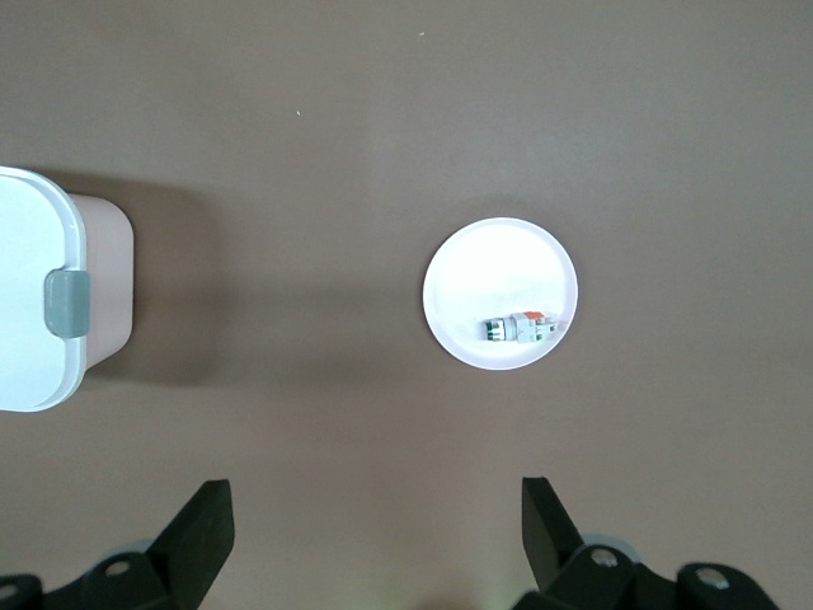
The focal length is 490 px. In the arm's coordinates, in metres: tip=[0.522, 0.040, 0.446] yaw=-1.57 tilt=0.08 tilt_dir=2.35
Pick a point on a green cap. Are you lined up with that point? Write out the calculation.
Green cap: pixel (521, 329)
Going straight down, the gripper lands at: (416, 293)
Offset right in the image ~ 0.123 m
Offset up in the image ~ -0.039 m
Image right, in the arm's axes = (cos(yaw), sin(yaw)) = (cos(-1.57), sin(-1.57)) = (0.001, -1.000)
Image up, in the arm's axes = (-sin(yaw), cos(yaw)) = (1.000, 0.001)
Move = offset right * image right + offset up * image up = 0.123 * (0.001, -1.000) + (-0.039) * (1.000, 0.001) = (-0.039, -0.123) m
New position = tip + move = (0.522, 0.040) + (-0.039, -0.123) = (0.483, -0.083) m
Distance to move = sqrt((-0.039)**2 + (-0.123)**2) = 0.129 m
Lined up (within 0.02 m)? 0.129 >= 0.02, so no
